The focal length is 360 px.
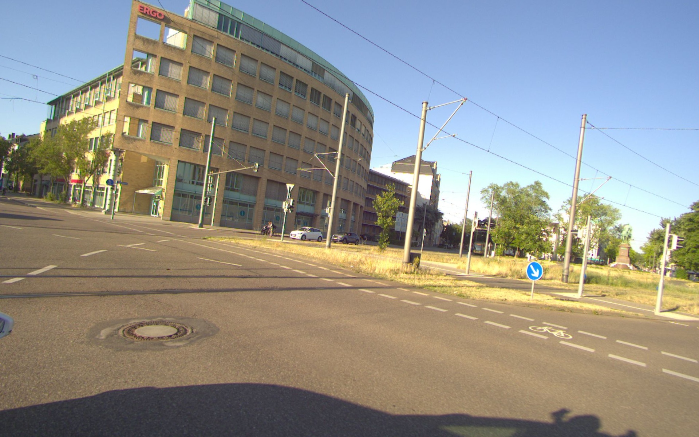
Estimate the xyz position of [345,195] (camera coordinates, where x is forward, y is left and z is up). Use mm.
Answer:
(62493, 1001, 5553)

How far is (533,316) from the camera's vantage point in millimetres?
9223

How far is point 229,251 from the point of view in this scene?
14873 mm

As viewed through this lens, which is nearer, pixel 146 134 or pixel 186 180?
pixel 146 134

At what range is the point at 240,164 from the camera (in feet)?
148

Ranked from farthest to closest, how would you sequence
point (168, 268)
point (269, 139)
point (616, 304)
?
point (269, 139) > point (616, 304) > point (168, 268)

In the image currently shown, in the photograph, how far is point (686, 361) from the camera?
6558mm

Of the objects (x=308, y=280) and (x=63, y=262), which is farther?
(x=308, y=280)

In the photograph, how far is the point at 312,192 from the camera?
2176 inches

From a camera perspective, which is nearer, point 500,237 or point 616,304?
point 616,304

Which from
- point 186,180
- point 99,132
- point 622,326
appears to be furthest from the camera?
point 99,132

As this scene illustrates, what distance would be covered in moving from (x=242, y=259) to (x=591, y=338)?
33.2 ft

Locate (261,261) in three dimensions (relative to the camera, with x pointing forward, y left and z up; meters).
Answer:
(12.61, 3.15, -1.12)

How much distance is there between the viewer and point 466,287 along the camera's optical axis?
1347 centimetres

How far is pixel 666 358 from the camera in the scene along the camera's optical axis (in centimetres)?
662

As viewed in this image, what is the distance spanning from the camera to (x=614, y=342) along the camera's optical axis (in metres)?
7.34

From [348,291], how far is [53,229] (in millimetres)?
14485

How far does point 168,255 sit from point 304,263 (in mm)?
4819

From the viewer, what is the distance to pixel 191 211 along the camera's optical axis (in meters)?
42.9

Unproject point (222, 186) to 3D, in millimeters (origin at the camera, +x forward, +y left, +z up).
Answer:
(43998, 15707, 4866)

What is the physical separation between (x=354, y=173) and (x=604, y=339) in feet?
195

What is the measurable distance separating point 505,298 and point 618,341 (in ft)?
13.6

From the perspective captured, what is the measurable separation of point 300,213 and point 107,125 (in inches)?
1218
